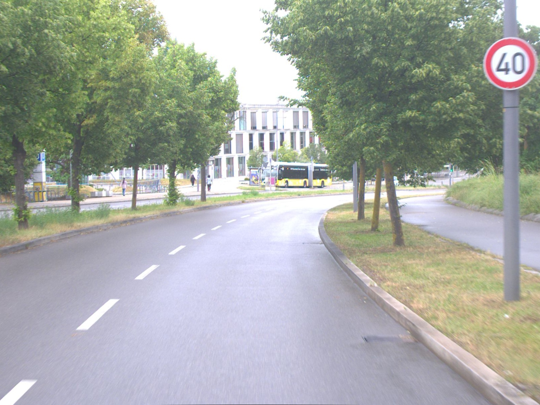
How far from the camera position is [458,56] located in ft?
69.7

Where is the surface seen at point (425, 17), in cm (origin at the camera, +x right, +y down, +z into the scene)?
(278, -328, 2069)

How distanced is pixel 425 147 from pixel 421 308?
11883 mm

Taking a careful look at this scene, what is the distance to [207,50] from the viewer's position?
5829 cm

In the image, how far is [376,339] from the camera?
11443 millimetres

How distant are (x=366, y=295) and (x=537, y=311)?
3.37m

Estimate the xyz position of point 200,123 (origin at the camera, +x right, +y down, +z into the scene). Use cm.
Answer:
(-300, -340, 4989)

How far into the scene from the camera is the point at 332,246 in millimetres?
26883

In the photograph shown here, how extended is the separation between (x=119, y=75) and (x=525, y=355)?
1119 inches

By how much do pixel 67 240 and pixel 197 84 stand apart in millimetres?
22105

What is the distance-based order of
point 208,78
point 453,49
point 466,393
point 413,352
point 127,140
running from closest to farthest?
point 466,393 < point 413,352 < point 453,49 < point 127,140 < point 208,78

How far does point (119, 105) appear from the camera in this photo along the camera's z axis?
36.7 m

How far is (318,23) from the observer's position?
21.5m

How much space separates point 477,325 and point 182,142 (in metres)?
37.2

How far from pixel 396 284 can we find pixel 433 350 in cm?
602

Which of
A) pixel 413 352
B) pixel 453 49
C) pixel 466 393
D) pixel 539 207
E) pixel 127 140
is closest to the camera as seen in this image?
pixel 466 393

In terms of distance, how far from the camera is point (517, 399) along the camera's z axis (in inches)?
301

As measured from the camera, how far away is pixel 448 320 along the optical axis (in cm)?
1194

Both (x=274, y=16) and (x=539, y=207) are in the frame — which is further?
(x=539, y=207)

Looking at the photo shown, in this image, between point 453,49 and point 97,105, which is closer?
point 453,49

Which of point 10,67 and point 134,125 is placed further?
point 134,125

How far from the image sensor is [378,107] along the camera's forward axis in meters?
22.2

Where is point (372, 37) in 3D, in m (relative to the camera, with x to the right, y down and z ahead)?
(2.12, -3.39, 23.91)
